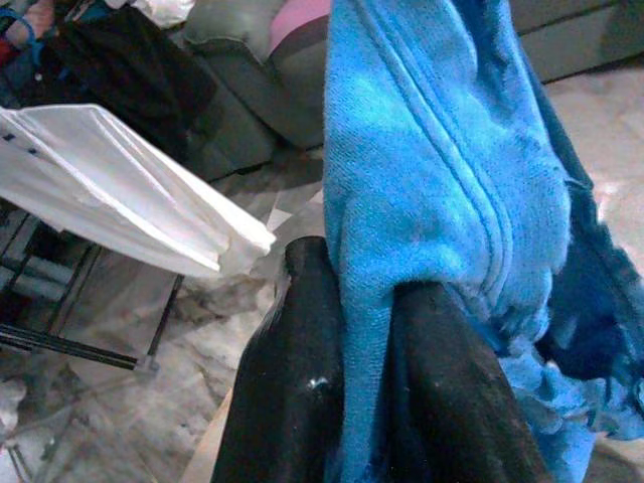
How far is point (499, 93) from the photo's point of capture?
0.326 feet

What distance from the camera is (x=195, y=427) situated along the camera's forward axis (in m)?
1.05

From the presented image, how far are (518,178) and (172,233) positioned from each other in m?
0.93

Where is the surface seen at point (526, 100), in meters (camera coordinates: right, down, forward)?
(0.050, -0.035, 0.101)

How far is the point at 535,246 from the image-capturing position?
0.297ft

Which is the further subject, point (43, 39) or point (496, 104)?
point (43, 39)

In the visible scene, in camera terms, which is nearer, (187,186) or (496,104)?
(496,104)

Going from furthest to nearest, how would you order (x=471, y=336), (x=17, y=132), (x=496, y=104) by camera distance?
(x=17, y=132), (x=496, y=104), (x=471, y=336)

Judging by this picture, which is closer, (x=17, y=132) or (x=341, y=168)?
(x=341, y=168)

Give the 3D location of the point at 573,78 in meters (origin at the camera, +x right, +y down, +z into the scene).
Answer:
(0.628, -0.409, 1.026)

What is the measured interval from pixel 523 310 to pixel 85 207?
3.289 feet

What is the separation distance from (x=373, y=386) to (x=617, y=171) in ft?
3.42

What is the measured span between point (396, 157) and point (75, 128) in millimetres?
859

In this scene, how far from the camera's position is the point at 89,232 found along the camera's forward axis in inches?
37.40

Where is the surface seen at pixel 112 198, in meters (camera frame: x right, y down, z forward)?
(-0.440, -0.087, 0.841)

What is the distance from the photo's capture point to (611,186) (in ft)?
2.87

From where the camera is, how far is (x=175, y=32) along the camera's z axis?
1066 millimetres

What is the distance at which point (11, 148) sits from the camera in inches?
30.73

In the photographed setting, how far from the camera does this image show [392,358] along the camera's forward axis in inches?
2.62

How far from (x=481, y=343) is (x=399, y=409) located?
16mm

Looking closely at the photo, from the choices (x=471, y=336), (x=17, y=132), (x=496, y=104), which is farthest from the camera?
(x=17, y=132)

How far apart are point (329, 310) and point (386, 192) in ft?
0.08

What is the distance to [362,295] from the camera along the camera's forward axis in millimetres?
67
